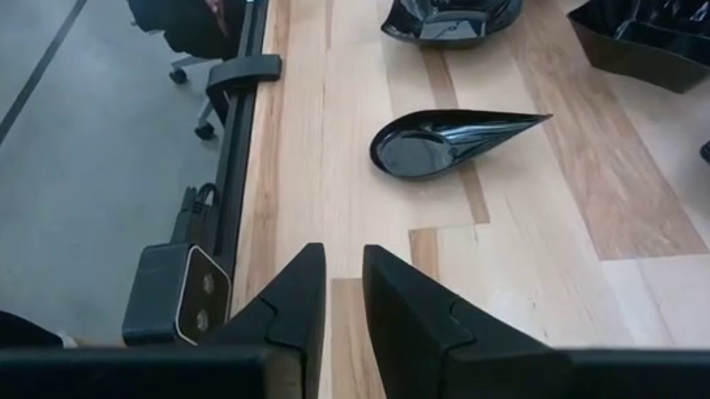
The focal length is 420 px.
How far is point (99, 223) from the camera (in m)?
1.481
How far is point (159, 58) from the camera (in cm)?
203.5
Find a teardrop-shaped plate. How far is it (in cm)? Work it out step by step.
Position in the image: (429, 140)
Opposite edges: (372, 157), (541, 114)
Size in pixels = √((541 − 372)² + (157 − 114)²) = 174 px
Actual size ≈ 9.6 cm
Distance from the camera = focal length × actual size ÷ size in pixels = 420 × 9.6 ÷ 174 = 23.2 cm
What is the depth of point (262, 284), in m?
0.240
